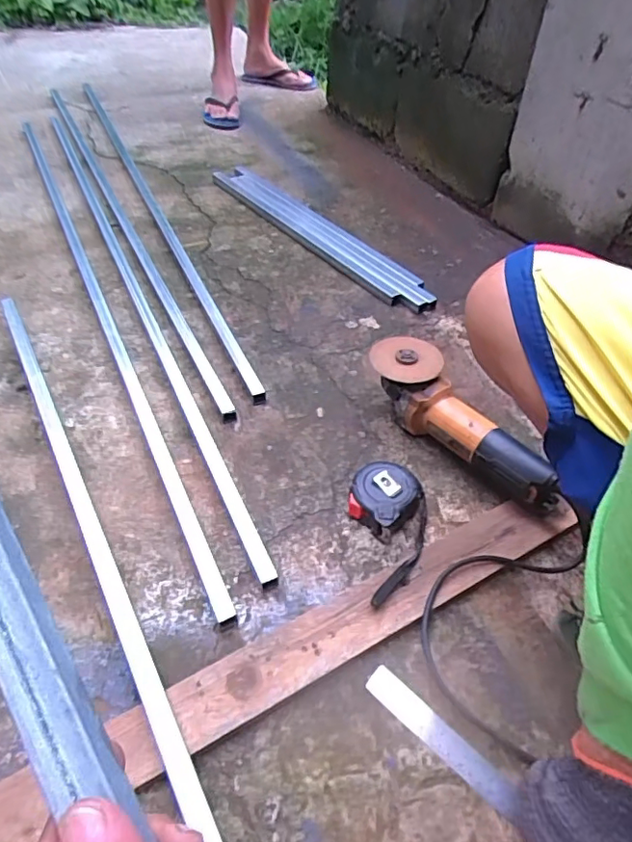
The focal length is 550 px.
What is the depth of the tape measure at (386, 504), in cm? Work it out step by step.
Endpoints: (379, 461), (379, 537)
Real size ≈ 9.0 cm
Apparent size = 537 - 461 = 76 px
Distance = focal length * real size / apparent size = 550 * 9.0 / 76 = 65.1 cm
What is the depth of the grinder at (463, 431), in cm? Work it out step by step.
Endpoints: (375, 343), (534, 507)
Real size ≈ 29.3 cm
Apparent size = sqrt((534 - 375)^2 + (507 - 343)^2) = 228 px
Distance = focal length * real size / apparent size = 550 * 29.3 / 228 = 70.7 cm
